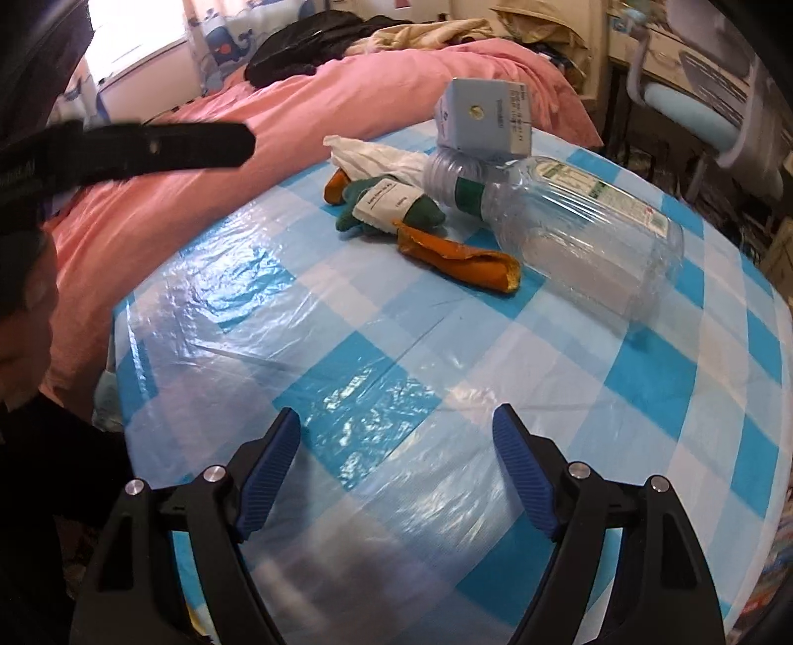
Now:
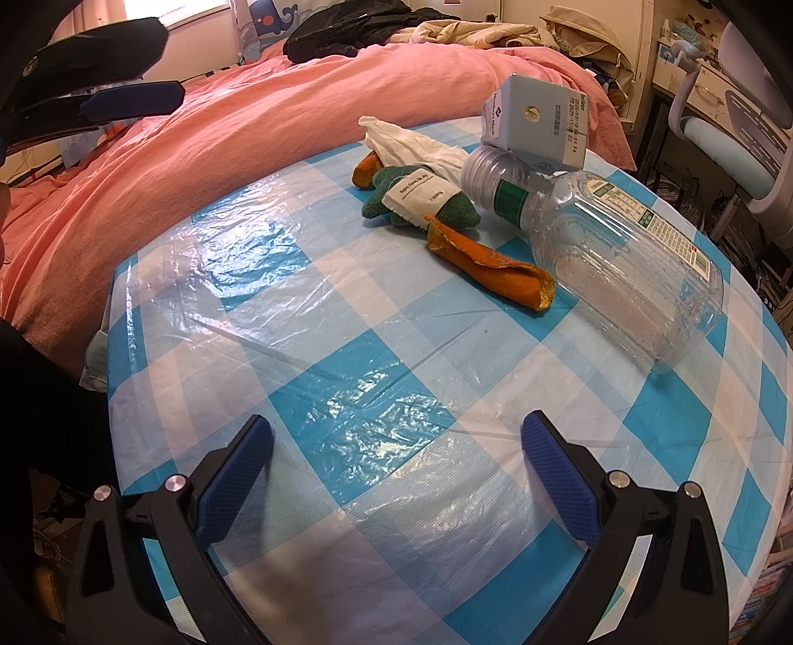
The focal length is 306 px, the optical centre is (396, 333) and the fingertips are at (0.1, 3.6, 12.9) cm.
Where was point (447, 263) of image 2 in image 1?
[418, 261]
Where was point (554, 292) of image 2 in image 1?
[521, 273]
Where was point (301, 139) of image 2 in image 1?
[272, 165]
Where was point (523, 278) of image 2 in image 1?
[489, 264]
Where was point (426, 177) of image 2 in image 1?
[391, 186]
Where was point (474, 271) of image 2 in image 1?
[443, 265]
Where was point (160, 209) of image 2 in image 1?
[149, 248]
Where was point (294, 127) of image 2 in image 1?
[264, 154]
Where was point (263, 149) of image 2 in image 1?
[238, 179]
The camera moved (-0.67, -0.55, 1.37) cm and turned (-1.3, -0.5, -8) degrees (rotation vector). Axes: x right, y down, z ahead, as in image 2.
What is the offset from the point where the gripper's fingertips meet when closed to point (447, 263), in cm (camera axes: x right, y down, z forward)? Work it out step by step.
Match in image 1: (418, 261)
Lens distortion: small
Without the rotation = (418, 261) rotated by (1.3, 0.5, 8) degrees = (431, 258)
Parallax in x = 431 - 447 = -16 px
Pixels from centre = 431 - 396 = 35 px
Depth = (focal length * move right - pixels from centre * move ahead) / parallax = (306 * (-0.67) - 35 * 1.37) / (-16) = (-205.02 - 47.95) / (-16) = -252.97 / (-16) = 15.8 cm
Right of the camera = (x - centre x) * depth / focal length = (447 - 396) * 15.8 / 306 = 2.6 cm
Down from the camera = (y - centre y) * depth / focal length = (263 - 333) * 15.8 / 306 = -3.6 cm
Offset = (right, down, depth) - fingertips = (2.6, -3.6, 15.8) - (0.1, 3.6, 12.9) = (2.5, -7.2, 2.9) cm
Between the fingers? no
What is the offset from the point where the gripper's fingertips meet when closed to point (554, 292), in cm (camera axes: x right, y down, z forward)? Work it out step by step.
Match in image 1: (521, 273)
Lens distortion: too large to triangulate
Depth by eye: about 13.6 cm
Right of the camera: about 7.8 cm
Down from the camera: about -2.0 cm
Offset = (right, down, depth) - fingertips = (7.8, -2.0, 13.6) - (0.1, 3.6, 12.9) = (7.7, -5.6, 0.7) cm
Between the fingers? no
